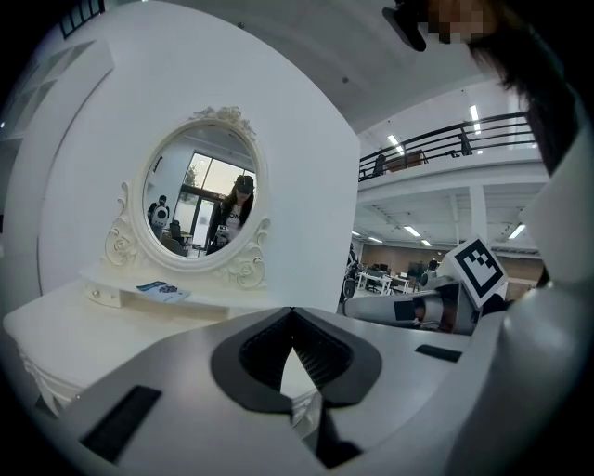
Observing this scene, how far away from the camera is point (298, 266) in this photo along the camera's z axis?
0.719 m

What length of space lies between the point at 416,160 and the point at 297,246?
11.710 ft

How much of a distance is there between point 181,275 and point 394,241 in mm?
7111

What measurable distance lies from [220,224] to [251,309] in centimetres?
35.4

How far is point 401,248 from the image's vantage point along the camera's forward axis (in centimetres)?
550.6

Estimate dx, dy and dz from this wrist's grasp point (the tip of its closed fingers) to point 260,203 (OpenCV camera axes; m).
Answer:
(-0.150, -0.196, 0.459)

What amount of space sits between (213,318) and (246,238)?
12.83 inches

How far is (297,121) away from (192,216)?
733mm

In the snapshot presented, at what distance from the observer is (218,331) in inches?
2.46

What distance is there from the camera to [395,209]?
134.80 inches

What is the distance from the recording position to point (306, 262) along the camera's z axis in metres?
0.745

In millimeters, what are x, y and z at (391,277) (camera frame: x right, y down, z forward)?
(4140, 1728, 5137)

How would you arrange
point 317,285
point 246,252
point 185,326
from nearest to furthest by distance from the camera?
point 185,326, point 246,252, point 317,285

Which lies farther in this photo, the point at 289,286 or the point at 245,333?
the point at 289,286

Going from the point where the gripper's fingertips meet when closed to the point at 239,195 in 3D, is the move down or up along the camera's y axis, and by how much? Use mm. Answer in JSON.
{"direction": "up", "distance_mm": 231}

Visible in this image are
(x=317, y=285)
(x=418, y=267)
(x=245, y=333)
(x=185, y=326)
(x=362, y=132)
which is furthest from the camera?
(x=418, y=267)

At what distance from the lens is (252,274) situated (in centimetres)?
57.0

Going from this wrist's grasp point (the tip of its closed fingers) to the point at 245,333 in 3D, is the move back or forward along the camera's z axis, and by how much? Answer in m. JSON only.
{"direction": "back", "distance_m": 0.046}

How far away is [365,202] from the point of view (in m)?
3.278

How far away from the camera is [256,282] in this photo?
0.579 metres

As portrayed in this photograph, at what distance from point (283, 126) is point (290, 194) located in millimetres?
373

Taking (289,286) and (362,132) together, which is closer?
(289,286)

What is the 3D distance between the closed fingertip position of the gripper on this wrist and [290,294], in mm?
638

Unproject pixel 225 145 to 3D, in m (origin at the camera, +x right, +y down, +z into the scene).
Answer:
(-0.299, -0.403, 0.514)

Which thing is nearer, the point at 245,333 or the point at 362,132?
the point at 245,333

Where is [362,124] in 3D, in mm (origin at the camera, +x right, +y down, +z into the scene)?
(2085, -3451, 3323)

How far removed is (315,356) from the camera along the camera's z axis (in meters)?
0.073
